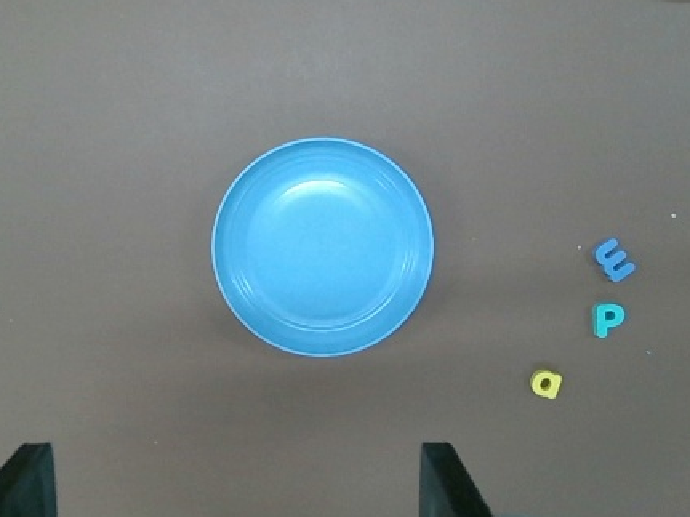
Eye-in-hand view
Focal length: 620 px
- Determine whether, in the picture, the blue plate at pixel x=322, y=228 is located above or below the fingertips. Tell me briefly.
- The blue plate at pixel x=322, y=228 appears above the fingertips in the picture.
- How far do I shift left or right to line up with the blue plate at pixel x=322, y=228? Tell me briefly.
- 50 millimeters right.
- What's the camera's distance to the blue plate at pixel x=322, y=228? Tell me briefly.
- Its depth is about 570 millimeters.
